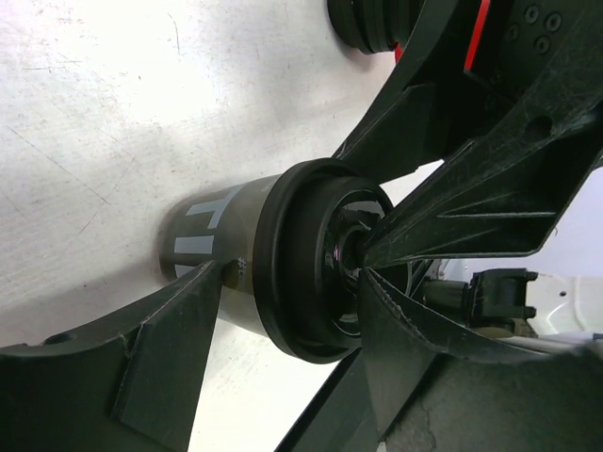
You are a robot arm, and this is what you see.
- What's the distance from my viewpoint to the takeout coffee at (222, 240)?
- 0.153 m.
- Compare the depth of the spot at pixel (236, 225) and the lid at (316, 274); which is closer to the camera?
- The lid at (316, 274).
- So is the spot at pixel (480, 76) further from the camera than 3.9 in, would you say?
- Yes.
